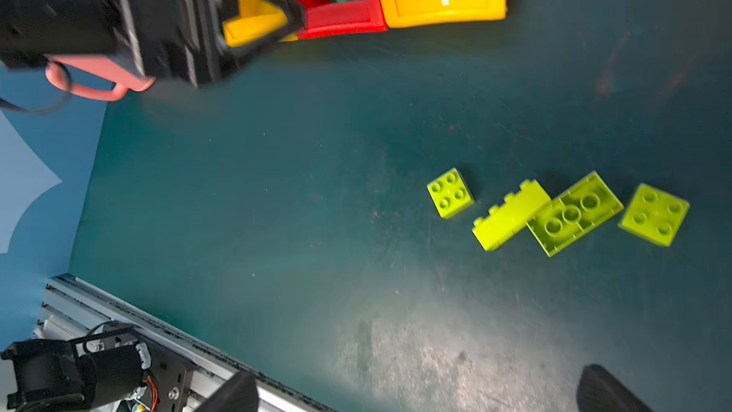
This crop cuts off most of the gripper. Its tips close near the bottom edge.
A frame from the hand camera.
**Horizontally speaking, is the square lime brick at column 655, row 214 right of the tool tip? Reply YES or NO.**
YES.

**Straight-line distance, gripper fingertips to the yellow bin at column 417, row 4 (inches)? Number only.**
12.8

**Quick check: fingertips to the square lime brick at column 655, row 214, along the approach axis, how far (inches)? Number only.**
6.1

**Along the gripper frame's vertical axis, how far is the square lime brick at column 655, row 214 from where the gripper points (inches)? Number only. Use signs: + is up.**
-0.9

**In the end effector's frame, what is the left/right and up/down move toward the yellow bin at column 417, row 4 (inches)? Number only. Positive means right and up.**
0.3, 4.4

